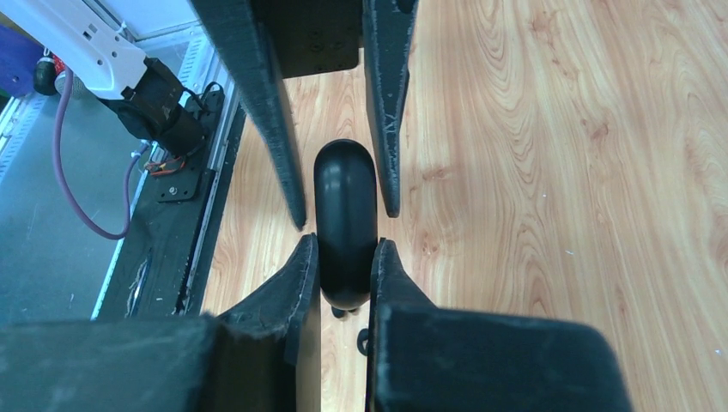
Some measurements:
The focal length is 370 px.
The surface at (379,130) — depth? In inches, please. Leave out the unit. 5.3
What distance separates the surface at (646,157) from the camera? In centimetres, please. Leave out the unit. 37.4
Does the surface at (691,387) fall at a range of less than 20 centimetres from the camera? No.
